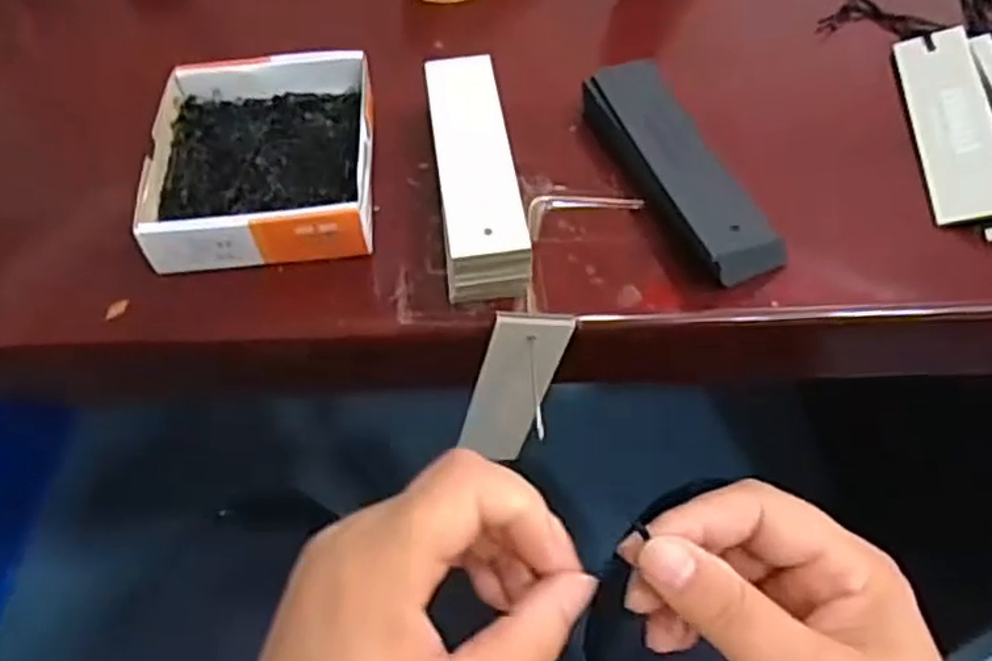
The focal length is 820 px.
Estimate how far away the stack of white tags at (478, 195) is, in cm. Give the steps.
Edges: (467, 56), (493, 300)
Actual span ≈ 11.2 cm
Span in the image = √((493 − 467)² + (300 − 56)²) = 245 px
Distance = focal length × actual span / span in the image = 820 × 11.2 / 245 = 37.5 cm
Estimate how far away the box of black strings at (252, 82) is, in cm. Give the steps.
Edges: (140, 172), (371, 171)
Actual span ≈ 10.9 cm
Span in the image = √((371 − 140)² + (172 − 171)²) = 231 px
Distance = focal length × actual span / span in the image = 820 × 10.9 / 231 = 38.7 cm
